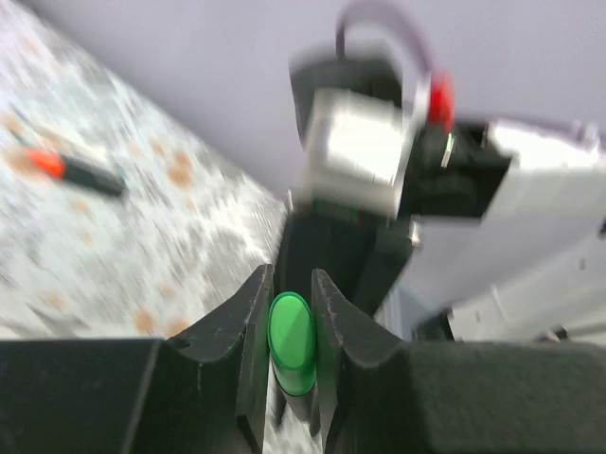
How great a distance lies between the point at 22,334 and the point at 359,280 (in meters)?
0.280

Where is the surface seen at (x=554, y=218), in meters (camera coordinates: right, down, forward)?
(0.467, -0.021, 0.662)

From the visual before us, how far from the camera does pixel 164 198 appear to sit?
0.490 m

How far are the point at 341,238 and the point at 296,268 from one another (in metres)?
0.029

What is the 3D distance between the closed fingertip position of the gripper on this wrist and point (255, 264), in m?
0.380

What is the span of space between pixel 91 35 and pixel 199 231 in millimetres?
386

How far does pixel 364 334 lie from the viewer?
81 millimetres

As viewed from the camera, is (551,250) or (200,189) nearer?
(200,189)

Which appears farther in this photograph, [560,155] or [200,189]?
[200,189]

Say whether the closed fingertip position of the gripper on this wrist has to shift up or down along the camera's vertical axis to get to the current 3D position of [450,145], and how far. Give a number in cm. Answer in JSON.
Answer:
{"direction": "up", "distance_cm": 7.5}

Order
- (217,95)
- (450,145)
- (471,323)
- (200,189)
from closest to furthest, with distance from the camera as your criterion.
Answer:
1. (450,145)
2. (471,323)
3. (200,189)
4. (217,95)

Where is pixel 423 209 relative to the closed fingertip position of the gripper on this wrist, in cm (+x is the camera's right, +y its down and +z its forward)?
(9.1, -3.3, 11.1)

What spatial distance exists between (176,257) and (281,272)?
277mm

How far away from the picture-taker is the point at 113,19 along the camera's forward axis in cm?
57.2

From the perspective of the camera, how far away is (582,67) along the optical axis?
20.08 inches

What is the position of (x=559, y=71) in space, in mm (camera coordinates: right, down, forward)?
(372, -225, 518)

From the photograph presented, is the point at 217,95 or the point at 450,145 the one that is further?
the point at 217,95

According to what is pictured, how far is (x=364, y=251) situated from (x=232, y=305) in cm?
11.2

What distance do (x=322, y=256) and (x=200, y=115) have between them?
1.704ft

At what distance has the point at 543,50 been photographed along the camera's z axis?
50.7 cm

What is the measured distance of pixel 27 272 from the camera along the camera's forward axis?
0.328 m

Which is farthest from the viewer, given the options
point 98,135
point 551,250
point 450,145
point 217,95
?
point 551,250

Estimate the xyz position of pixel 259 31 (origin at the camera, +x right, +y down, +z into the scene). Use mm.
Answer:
(-53, -298, 552)

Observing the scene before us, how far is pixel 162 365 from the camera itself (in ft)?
0.108

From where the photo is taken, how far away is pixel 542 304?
403 mm

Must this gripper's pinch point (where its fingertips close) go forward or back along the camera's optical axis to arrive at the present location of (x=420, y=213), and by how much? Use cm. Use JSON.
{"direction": "forward", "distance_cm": 11.3}

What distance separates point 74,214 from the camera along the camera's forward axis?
39.2 cm
